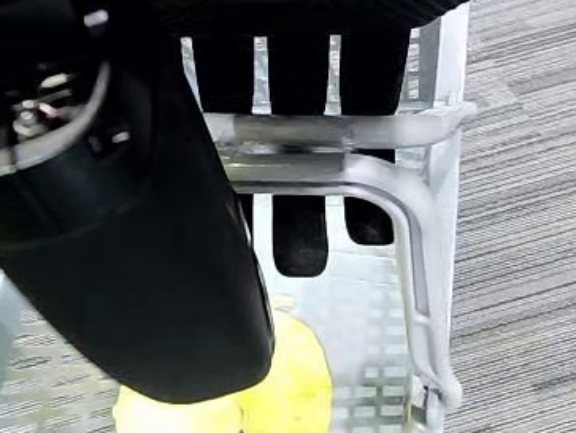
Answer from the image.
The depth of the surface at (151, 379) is 9.8 centimetres.
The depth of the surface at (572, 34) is 81.5 centimetres.
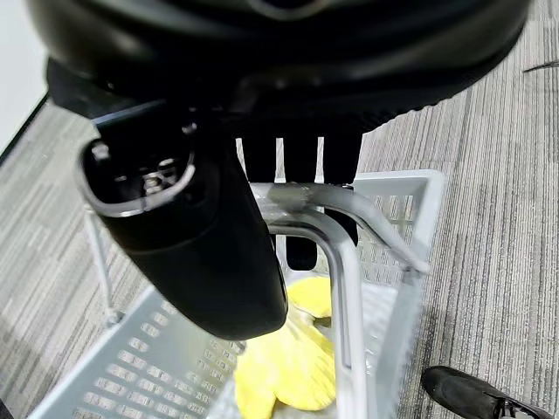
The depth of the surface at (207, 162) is 6.0 centimetres.
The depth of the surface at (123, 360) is 27.0 centimetres.
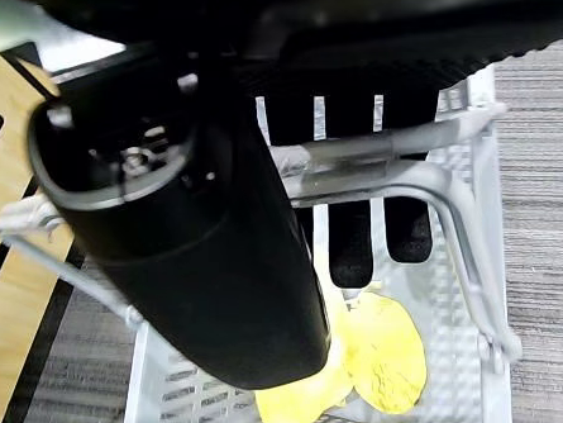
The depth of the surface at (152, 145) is 6.4 centimetres.
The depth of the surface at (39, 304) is 64.1 centimetres.
